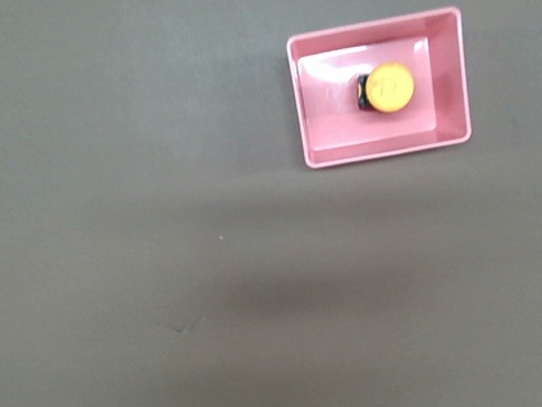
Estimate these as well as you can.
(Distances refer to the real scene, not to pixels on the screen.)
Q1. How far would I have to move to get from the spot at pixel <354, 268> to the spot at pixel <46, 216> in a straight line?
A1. 321 mm

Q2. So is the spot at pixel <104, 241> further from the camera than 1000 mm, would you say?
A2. No

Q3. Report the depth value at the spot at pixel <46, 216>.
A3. 520 mm

